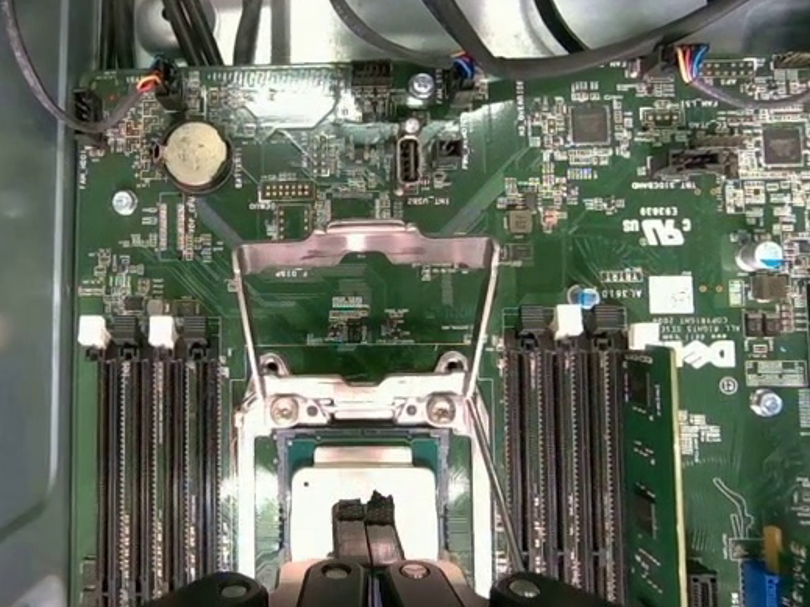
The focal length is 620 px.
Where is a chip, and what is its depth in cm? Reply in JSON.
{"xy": [589, 119], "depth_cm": 19.1}
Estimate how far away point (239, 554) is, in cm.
18.6
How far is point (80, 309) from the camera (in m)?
0.20
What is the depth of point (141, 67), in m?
0.22
